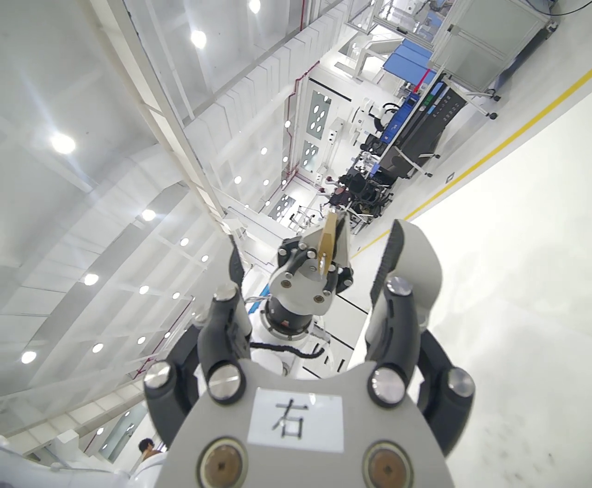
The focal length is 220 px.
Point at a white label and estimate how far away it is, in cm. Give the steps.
Location: (284, 419)
Edges: (251, 415), (342, 425)
Apparent span = sqrt((342 - 251)^2 + (425 - 415)^2) = 92 px
Real span: about 2.2 cm
Depth = focal length * real span / apparent span = 220 * 2.2 / 92 = 5.3 cm
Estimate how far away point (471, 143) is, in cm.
235.4
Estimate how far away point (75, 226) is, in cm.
286.9
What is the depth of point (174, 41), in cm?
302.3
